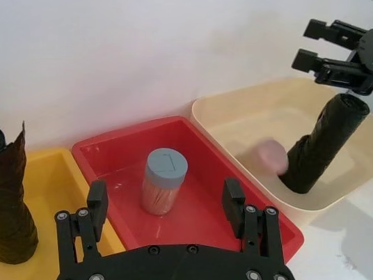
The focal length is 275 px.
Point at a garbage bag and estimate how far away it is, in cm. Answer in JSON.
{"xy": [322, 141], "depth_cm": 40.1}
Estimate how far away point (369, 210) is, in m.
0.476
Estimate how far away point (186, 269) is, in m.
0.108
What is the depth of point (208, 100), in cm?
48.2
